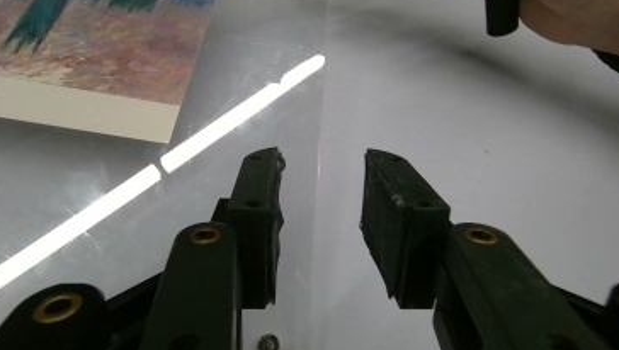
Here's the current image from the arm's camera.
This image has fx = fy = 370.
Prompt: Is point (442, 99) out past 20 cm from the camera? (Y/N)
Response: Y

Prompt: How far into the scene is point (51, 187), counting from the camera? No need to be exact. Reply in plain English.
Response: Somewhere near 16 cm.

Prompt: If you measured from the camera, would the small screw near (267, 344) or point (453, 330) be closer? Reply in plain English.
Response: The closer one is point (453, 330).

